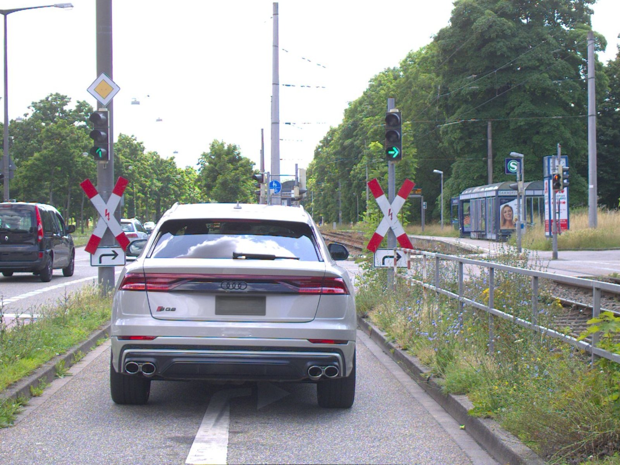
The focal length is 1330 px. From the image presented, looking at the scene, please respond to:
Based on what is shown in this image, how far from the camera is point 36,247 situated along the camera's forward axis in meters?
29.5

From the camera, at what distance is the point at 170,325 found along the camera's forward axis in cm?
992

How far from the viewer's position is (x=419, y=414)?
10646mm

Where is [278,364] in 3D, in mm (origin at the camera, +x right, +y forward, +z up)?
(-237, 9830, -971)

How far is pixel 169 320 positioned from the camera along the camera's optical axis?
391 inches

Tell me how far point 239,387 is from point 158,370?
2.73 feet

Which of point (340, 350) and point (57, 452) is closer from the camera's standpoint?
point (57, 452)

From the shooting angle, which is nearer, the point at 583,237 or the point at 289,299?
the point at 289,299

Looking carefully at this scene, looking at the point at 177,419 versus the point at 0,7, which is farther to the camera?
the point at 0,7

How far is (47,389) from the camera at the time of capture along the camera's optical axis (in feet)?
37.6

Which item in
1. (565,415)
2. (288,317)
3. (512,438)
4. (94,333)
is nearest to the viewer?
(565,415)

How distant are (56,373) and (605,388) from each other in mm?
5703

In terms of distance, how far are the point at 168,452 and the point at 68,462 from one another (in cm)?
77

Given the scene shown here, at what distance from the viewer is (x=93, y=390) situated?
11807mm

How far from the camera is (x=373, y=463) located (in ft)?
27.8

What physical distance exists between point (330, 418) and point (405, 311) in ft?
20.8

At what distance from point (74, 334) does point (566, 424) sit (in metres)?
8.82

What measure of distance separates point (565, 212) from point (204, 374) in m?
45.9

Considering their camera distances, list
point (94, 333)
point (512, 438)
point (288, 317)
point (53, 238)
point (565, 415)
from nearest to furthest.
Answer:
point (565, 415)
point (512, 438)
point (288, 317)
point (94, 333)
point (53, 238)

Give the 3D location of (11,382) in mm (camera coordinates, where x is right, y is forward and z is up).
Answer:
(-2425, 10754, -1210)

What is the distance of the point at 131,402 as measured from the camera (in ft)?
34.4

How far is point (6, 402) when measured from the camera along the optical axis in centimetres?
994

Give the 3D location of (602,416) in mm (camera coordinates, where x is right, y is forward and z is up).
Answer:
(1656, 7530, -1035)
